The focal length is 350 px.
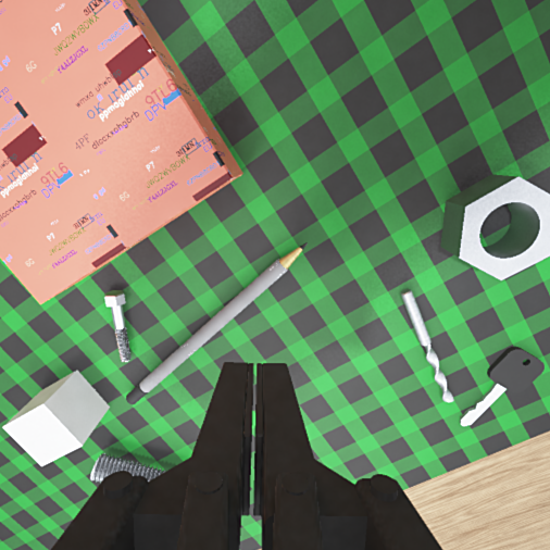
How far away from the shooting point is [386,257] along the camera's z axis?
0.584ft

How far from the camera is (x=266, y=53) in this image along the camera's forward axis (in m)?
0.151

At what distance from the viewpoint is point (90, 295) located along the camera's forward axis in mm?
191

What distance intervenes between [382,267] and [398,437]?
10.9cm

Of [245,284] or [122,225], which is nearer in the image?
[122,225]

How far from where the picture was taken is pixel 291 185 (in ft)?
0.553

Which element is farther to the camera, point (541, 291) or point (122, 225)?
point (541, 291)

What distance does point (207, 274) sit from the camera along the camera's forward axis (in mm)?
185

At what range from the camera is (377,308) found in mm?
187

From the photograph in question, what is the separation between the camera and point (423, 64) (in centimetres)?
15.1

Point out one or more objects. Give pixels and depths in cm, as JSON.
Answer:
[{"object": "block", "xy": [58, 419], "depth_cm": 18.1}, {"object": "nut", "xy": [521, 234], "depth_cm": 16.2}, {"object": "pen", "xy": [214, 325], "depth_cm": 18.6}, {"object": "box", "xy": [77, 128], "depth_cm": 13.2}, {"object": "bolt", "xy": [120, 322], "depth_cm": 18.8}, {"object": "key", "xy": [507, 377], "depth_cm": 19.4}]

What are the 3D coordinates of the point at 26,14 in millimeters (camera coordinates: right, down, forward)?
(-87, -91, 120)

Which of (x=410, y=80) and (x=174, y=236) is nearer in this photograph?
(x=410, y=80)

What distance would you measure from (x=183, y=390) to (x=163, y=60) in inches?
6.67

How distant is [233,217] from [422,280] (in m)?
0.101

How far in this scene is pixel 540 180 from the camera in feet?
0.538

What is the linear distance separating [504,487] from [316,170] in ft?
4.823

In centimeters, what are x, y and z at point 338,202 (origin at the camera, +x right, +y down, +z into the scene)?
(3.0, -3.5, 17.0)
